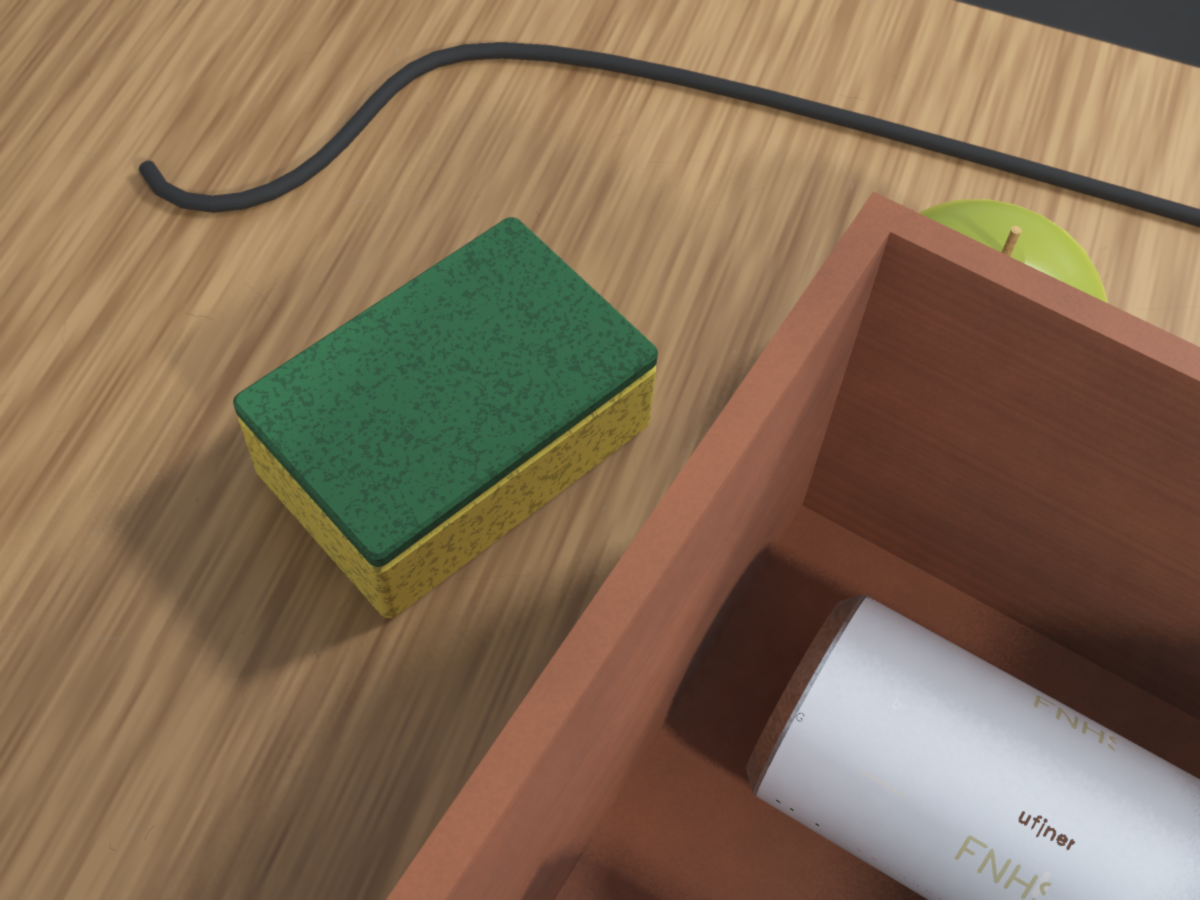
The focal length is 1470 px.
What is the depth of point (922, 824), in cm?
31.1
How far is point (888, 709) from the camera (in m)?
0.315
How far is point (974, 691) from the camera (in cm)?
31.9
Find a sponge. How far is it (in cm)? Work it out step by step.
Location: (448, 412)
Endpoints: (297, 519), (597, 293)
Size in pixels = √((597 - 297)² + (519 - 293)²) = 376 px
Real size ≈ 9.9 cm
Depth = focal length · real size / size in pixels = 1470 · 9.9 / 376 = 38.7 cm
